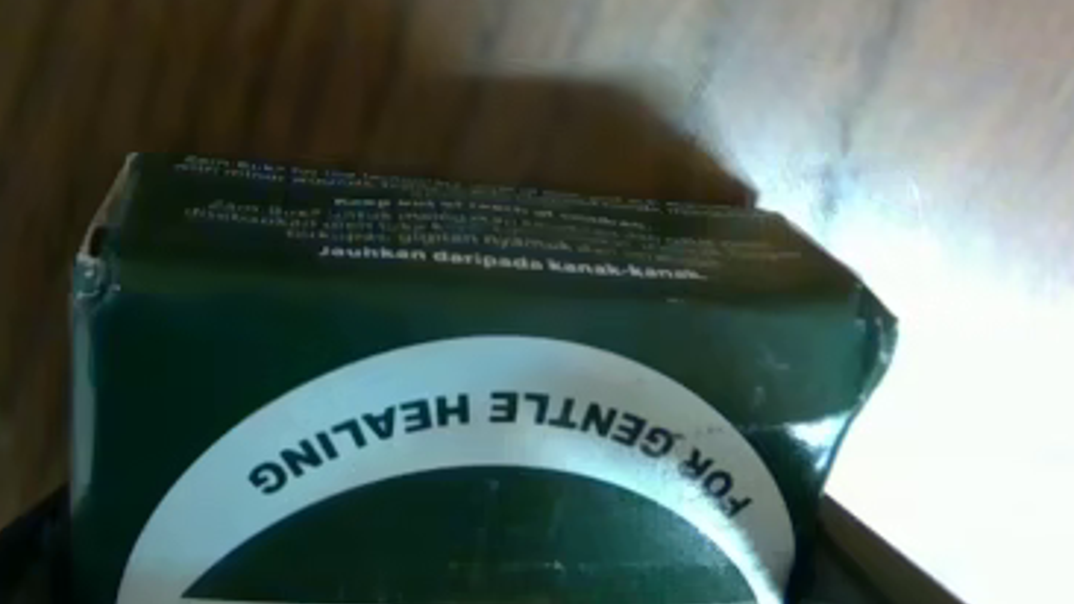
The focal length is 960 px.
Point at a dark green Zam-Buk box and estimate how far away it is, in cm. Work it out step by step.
Pixel: (465, 406)
Edge pixels: (74, 447), (834, 447)
Span in the image = 834 - 74 = 760 px
True span ~ 5.7 cm
Depth = focal length * true span / span in the image = 960 * 5.7 / 760 = 7.2 cm
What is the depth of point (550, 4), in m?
0.086
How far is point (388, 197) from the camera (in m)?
0.082
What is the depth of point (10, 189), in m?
0.084
